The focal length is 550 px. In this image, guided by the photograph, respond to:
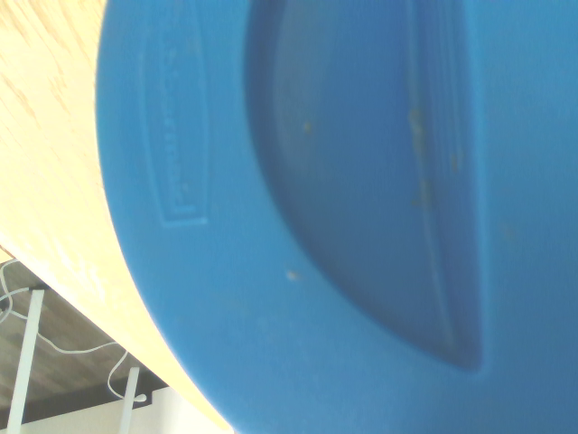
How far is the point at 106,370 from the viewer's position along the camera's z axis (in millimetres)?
2270

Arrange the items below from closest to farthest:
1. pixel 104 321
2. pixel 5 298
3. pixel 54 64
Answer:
pixel 54 64
pixel 104 321
pixel 5 298

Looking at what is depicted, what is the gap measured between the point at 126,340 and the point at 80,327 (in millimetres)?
1592

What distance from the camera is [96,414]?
92.38 inches

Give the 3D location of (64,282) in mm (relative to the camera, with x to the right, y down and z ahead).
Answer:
(-195, 61, 478)

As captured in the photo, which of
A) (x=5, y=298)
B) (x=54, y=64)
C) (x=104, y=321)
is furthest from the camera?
(x=5, y=298)

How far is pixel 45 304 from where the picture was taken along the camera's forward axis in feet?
6.077

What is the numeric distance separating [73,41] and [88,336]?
6.342ft

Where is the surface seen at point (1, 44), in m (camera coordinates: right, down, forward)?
(-0.161, -0.093, 0.308)

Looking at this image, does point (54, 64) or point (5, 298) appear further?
point (5, 298)

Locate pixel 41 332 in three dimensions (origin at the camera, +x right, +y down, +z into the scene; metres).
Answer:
(-0.891, 0.431, 1.985)

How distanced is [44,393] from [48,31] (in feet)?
7.897

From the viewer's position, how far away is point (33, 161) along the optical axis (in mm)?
376

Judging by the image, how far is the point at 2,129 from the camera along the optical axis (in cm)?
35.4

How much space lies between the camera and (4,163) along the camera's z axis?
0.375 m

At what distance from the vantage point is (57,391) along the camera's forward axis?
2.356 meters

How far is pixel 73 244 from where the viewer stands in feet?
1.450

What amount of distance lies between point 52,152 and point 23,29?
0.304 ft

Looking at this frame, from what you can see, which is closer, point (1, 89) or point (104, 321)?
point (1, 89)

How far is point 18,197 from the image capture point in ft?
1.312

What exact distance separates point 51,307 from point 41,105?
5.620 ft

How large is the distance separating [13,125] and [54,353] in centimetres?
199.3
